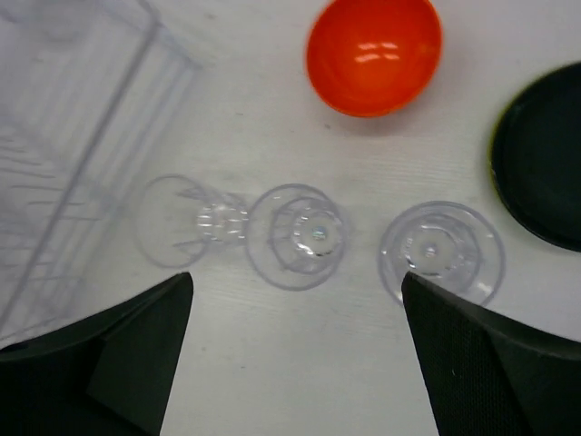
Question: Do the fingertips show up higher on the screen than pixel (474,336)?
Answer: Yes

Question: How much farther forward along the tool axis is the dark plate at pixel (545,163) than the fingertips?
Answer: 138 mm

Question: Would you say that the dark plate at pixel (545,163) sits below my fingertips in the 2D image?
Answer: No

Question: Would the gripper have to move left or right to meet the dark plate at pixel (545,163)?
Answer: Right

